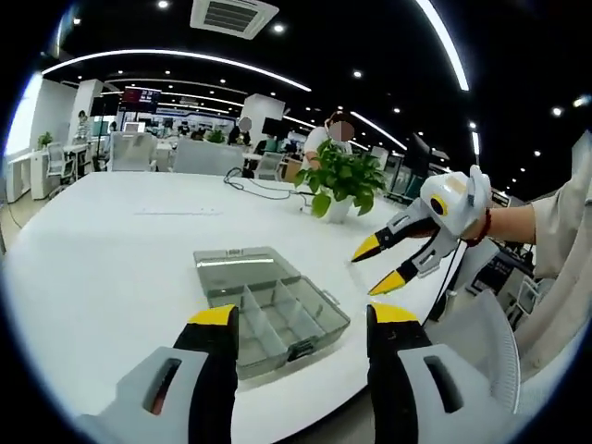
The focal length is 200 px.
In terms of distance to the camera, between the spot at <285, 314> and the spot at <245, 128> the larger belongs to the spot at <245, 128>.
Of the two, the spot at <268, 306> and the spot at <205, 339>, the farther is the spot at <268, 306>.
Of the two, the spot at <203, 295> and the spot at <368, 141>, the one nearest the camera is the spot at <203, 295>.
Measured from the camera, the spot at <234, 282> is twenty-eight centimetres away.
